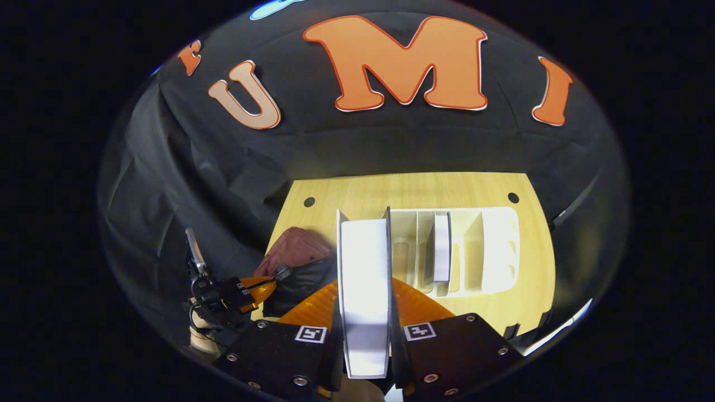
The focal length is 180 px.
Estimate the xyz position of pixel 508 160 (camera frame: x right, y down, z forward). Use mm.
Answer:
(576, -195, 485)

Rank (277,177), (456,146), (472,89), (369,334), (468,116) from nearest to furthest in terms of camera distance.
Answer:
(369,334)
(472,89)
(468,116)
(456,146)
(277,177)

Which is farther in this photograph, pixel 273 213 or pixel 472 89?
pixel 273 213

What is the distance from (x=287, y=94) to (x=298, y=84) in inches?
1.95

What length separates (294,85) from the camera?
1.128 ft

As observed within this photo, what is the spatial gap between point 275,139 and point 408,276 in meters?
0.67

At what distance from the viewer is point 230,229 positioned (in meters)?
0.80

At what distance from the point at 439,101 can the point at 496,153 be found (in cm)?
32.4

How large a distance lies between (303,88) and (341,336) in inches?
20.60

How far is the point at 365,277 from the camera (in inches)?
4.22

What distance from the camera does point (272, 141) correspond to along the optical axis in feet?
1.78

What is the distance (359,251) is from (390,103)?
42.9 centimetres

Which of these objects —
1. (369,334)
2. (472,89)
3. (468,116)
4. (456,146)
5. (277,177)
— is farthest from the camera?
(277,177)

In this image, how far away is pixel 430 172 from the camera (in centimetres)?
68.9

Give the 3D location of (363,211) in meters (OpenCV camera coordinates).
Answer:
(0.022, 0.027, 0.678)

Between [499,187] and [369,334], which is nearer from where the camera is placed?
[369,334]

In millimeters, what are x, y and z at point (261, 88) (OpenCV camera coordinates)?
(-265, -366, 338)

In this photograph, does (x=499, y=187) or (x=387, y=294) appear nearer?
(x=387, y=294)

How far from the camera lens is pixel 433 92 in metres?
0.32

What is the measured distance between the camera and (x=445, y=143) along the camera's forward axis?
490 millimetres

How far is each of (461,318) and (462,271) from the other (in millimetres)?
520

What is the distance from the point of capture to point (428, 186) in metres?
0.67

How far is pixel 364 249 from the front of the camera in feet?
0.37
